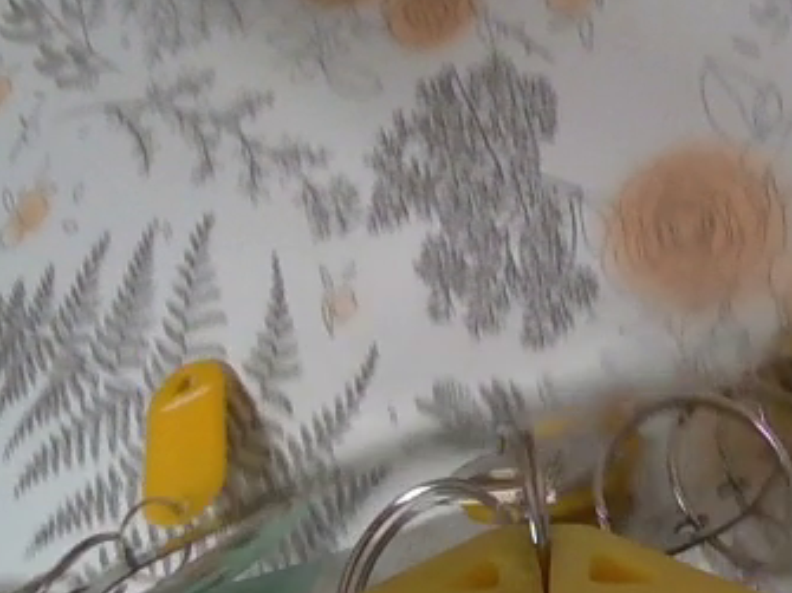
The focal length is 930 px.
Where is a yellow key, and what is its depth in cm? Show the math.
Pixel: (185, 459)
Endpoints: (183, 524), (189, 365)
Apparent size = sqrt((189 - 183)^2 + (524 - 365)^2) = 159 px
True size: about 4.2 cm
Depth = focal length * true size / apparent size = 930 * 4.2 / 159 = 24.6 cm
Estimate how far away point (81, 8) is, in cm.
32.4
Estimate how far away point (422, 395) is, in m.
0.222
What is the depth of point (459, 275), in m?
0.231
